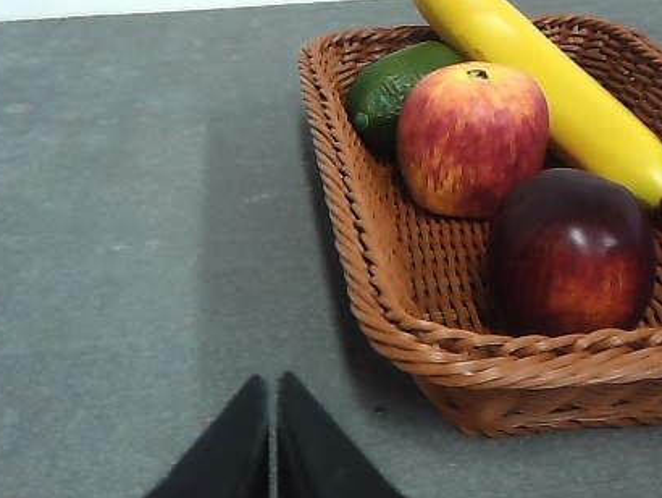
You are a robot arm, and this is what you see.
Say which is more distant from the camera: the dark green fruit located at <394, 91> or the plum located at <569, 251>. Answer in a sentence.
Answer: Between the dark green fruit located at <394, 91> and the plum located at <569, 251>, the object deeper in the scene is the dark green fruit.
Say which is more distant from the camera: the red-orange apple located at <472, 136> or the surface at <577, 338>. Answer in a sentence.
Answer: Between the red-orange apple located at <472, 136> and the surface at <577, 338>, the object deeper in the scene is the red-orange apple located at <472, 136>.
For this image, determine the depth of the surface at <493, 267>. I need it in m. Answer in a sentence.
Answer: Along the camera's viewing axis, the surface at <493, 267> is 0.30 meters out.
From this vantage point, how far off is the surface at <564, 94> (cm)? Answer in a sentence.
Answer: The camera sees the surface at <564, 94> at a depth of 37 centimeters.
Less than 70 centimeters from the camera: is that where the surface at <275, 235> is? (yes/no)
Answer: yes
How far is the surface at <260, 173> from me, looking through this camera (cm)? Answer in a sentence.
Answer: The surface at <260, 173> sits 43 centimeters from the camera.
